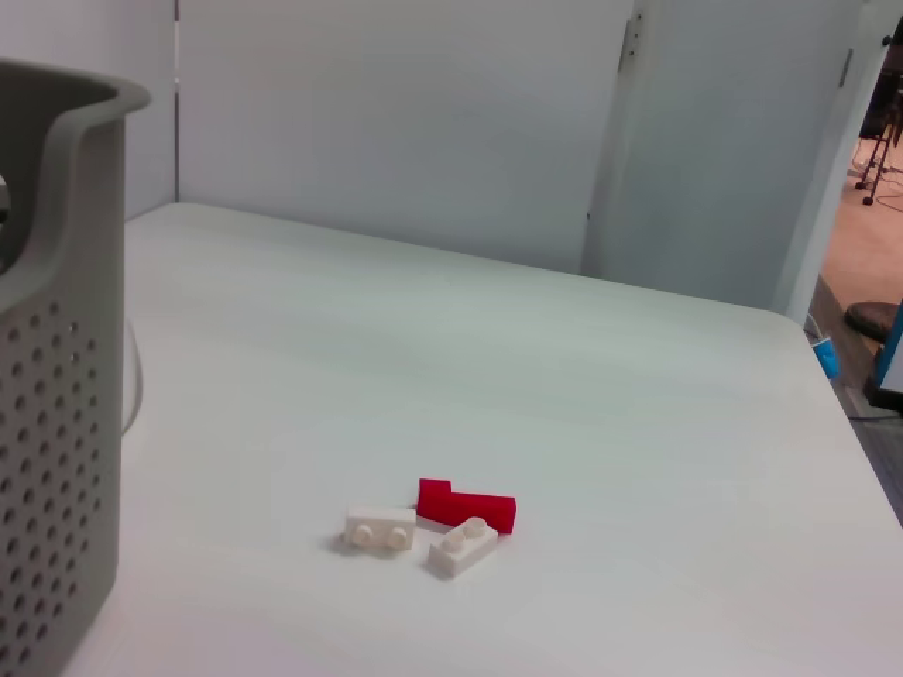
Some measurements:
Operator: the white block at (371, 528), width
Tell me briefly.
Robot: Approximately 1.7 cm.
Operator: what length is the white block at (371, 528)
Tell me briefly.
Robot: I make the white block at (371, 528) about 3.0 cm.
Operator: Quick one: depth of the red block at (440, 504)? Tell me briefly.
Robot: It's about 41.1 cm away.
